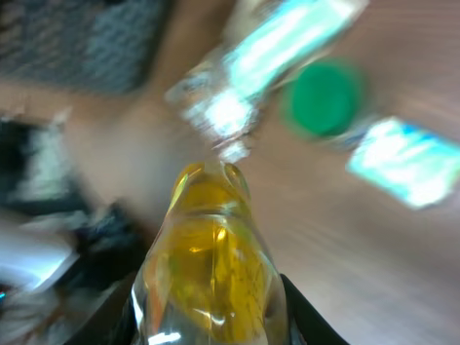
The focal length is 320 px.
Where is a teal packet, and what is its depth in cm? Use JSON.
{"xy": [413, 164], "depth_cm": 26.2}
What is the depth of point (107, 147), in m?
0.689
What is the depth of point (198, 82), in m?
0.457
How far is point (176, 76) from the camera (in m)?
0.539
